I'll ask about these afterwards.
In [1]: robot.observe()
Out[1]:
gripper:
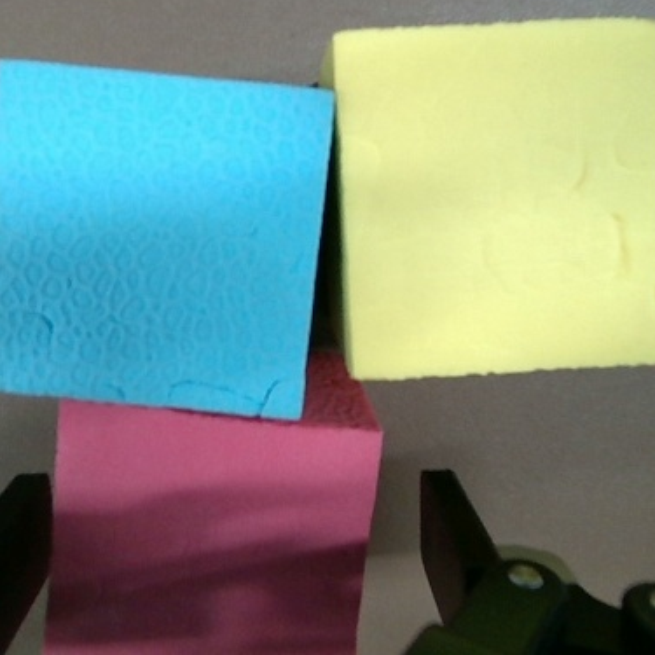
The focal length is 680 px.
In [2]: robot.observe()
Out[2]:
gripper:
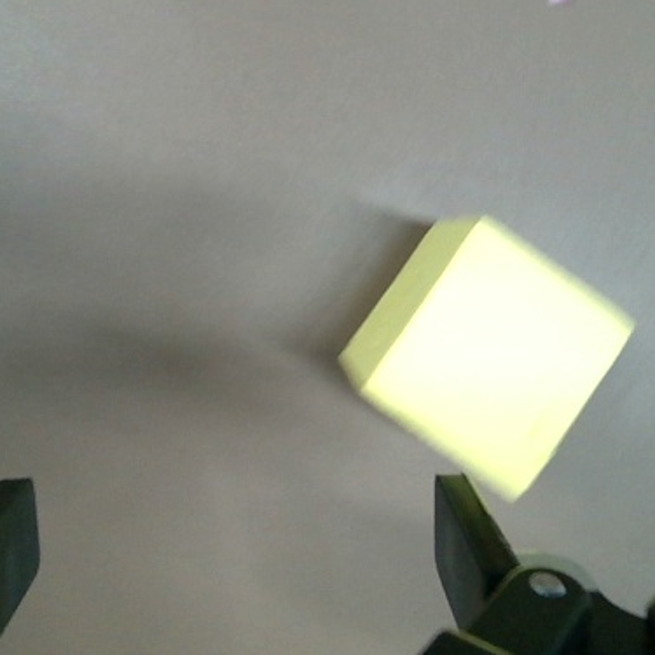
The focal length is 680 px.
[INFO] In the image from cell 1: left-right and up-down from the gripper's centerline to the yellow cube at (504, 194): Right by 0.049 m, up by 0.072 m
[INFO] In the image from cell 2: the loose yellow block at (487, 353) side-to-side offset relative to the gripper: Right by 0.073 m
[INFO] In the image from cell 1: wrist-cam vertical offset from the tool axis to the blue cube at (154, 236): Up by 0.065 m
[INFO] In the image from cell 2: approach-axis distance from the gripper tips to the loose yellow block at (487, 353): 0.041 m
